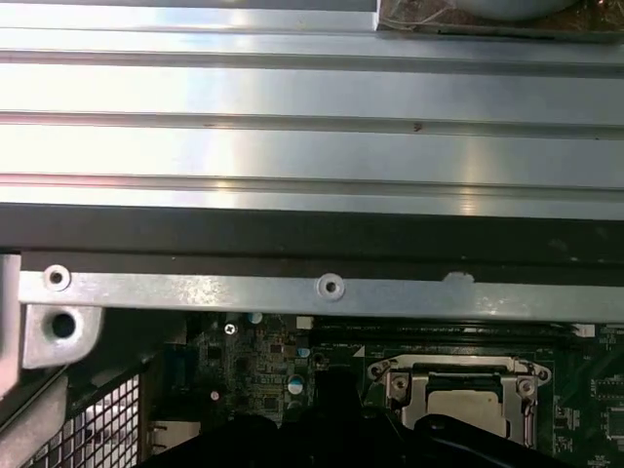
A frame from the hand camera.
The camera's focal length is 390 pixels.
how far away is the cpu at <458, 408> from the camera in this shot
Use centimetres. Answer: 20.7 centimetres
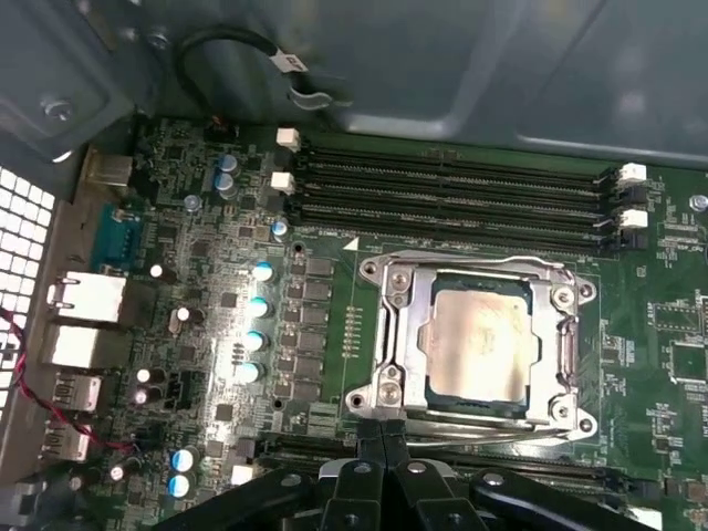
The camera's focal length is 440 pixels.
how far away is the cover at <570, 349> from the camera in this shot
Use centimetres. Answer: 17.9 centimetres
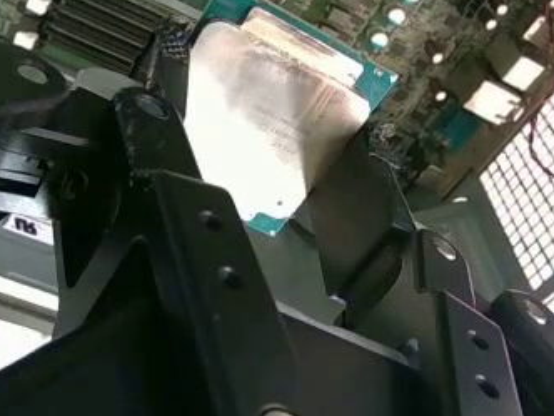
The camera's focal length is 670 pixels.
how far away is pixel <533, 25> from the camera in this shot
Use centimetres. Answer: 30.4 centimetres
